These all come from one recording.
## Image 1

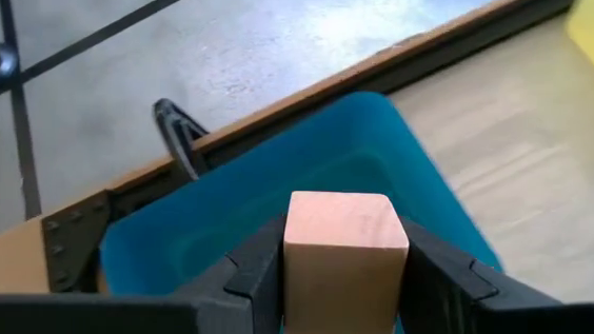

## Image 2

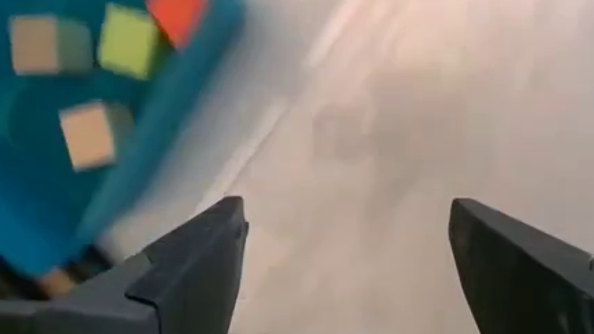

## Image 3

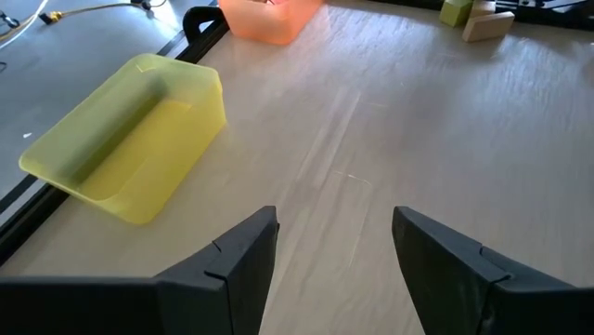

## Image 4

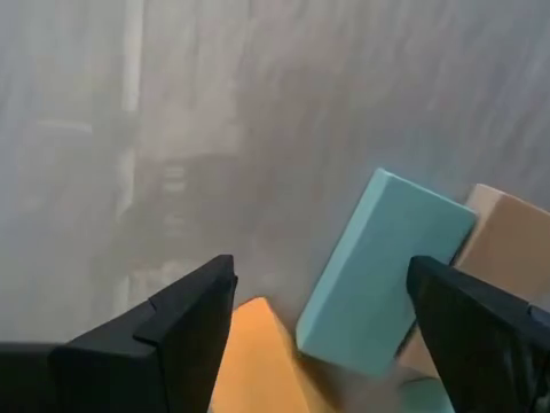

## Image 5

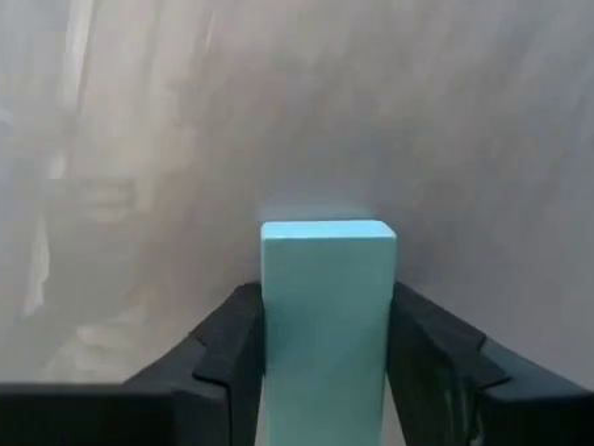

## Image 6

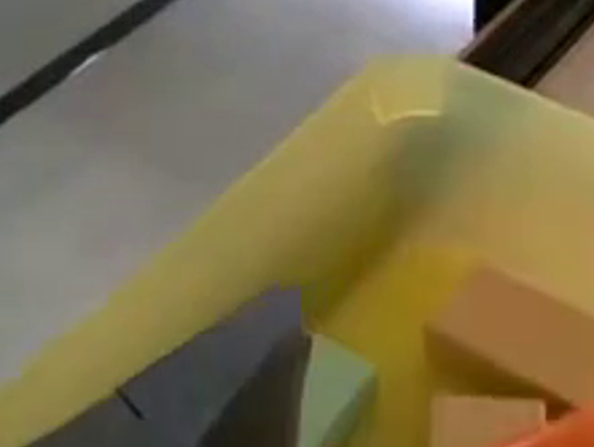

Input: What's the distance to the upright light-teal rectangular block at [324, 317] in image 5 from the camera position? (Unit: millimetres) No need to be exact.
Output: ~94 mm
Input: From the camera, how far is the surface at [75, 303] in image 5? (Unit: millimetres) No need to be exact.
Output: ~100 mm
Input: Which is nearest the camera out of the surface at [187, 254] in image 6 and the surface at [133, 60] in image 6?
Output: The surface at [187, 254] in image 6
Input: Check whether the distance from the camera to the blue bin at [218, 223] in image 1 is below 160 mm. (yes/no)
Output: No
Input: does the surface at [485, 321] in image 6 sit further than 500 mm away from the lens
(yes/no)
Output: No
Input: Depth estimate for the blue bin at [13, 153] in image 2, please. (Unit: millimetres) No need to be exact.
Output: ~288 mm
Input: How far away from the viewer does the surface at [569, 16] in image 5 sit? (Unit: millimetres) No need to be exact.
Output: ~100 mm
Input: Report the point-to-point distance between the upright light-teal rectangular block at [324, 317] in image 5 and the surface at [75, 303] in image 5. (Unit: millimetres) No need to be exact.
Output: ~61 mm
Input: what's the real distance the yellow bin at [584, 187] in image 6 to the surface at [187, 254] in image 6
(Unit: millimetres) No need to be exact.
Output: ~102 mm
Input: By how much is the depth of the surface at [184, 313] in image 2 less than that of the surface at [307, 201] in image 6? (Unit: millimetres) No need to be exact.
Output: 166 mm
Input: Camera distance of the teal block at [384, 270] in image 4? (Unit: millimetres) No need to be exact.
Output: ~102 mm
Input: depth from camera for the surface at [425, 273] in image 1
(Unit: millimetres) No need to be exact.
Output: ~73 mm
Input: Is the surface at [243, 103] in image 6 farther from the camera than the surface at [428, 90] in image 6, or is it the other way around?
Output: The surface at [243, 103] in image 6
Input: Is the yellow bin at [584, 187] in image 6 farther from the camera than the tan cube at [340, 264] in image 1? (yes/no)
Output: Yes
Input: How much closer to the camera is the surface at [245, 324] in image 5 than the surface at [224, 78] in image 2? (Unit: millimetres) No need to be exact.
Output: 179 mm
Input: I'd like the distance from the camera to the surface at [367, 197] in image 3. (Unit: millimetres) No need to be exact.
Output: ~308 mm
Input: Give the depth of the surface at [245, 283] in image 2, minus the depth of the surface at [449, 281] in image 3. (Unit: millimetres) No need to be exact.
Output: 206 mm
